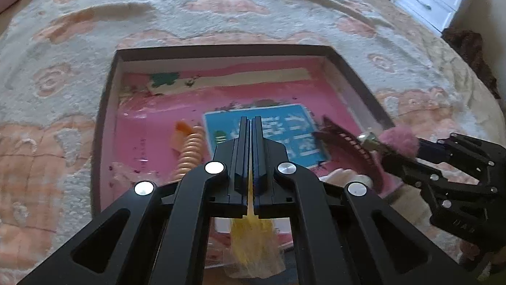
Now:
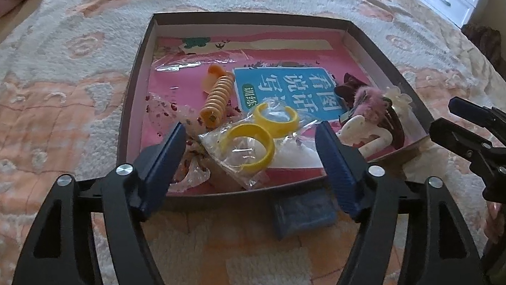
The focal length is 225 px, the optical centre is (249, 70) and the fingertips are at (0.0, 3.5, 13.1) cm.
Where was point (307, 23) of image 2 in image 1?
[284, 52]
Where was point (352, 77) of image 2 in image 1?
[330, 122]
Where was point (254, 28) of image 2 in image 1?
[226, 60]
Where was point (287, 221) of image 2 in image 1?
[265, 281]
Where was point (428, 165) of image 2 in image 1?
[405, 207]
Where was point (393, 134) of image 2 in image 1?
[372, 180]
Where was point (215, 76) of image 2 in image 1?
[183, 134]
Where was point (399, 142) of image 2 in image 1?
[379, 187]
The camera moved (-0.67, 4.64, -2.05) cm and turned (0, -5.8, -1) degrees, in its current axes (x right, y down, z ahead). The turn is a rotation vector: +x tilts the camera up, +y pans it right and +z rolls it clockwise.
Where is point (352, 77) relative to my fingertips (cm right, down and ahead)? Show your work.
Same point in image 1: (330, 122)
Lens distortion: small
With the camera's turn undone = (330, 122) rotated by (0, 5.8, 1) degrees = (356, 126)
Disparity in y = 126 - 77 = 49 px
Pixels from centre = 126 - 70 = 56 px
Depth = (focal length × move down - pixels from centre × move ahead) / disparity = (225 × 4.64 - 56 × (-2.05)) / 49 = (1044 - (-114.8)) / 49 = 1158.8 / 49 = 23.6 cm
Right of the camera ≈ 11.8 cm
Down from the camera ≈ 0.8 cm
Offset = (right, down, depth) - fingertips = (11.8, 0.8, 23.6) - (0.0, 3.5, 13.1) = (11.8, -2.7, 10.5) cm
Between the fingers? no
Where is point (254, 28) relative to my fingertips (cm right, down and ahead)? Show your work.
Same point in image 1: (226, 60)
Lens distortion: small
With the camera's turn undone = (226, 60) rotated by (0, 5.8, 1) degrees = (249, 60)
Disparity in y = 60 - 28 = 32 px
Pixels from centre = 60 - 70 = -10 px
Depth = (focal length × move down - pixels from centre × move ahead) / disparity = (225 × 4.64 - (-10) × (-2.05)) / 32 = (1044 - 20.5) / 32 = 1023.5 / 32 = 32.0 cm
Right of the camera = (x - centre x) × depth / focal length = (254 - 249) × 32.0 / 225 = 0.7 cm
Down from the camera = (y - centre y) × depth / focal length = (28 - 70) × 32.0 / 225 = -6.0 cm
Offset = (right, down, depth) - fingertips = (0.7, -6.0, 32.0) - (0.0, 3.5, 13.1) = (0.7, -9.5, 18.9) cm
Between the fingers? no
